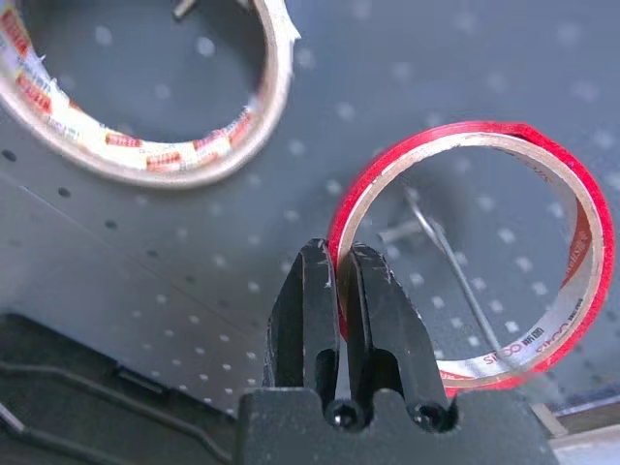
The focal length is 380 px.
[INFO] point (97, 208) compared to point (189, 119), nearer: point (189, 119)
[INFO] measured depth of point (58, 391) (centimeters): 23
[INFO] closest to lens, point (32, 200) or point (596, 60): point (596, 60)
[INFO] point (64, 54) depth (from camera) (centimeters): 14
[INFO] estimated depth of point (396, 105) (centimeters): 16
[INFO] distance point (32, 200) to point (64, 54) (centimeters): 8
